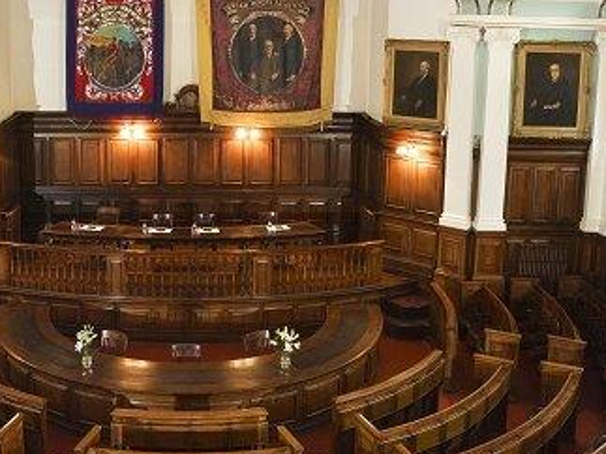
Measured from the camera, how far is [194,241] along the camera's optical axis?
17.6 meters

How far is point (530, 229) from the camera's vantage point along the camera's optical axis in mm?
17652

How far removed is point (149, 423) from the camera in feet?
33.5

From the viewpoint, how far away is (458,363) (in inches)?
578

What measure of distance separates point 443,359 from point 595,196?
608 cm

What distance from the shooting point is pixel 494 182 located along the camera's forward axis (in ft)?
56.6

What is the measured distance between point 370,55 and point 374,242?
5.15 metres

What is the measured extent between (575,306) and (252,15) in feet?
26.3

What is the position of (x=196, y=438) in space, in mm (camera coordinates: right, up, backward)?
(-1146, -2232, -10427)

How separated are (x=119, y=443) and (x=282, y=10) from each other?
11.3 m

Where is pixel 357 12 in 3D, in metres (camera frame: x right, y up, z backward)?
(1.03, 4.24, -19.93)

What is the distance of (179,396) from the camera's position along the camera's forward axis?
11.6 m

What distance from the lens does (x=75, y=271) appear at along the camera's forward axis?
50.2 feet

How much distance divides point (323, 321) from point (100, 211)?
6.32 m

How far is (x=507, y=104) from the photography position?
17.0 metres

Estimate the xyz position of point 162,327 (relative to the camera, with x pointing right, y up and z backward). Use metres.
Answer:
(-2.17, -1.53, -15.03)

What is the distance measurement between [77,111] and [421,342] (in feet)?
27.7

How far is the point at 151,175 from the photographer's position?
20157mm
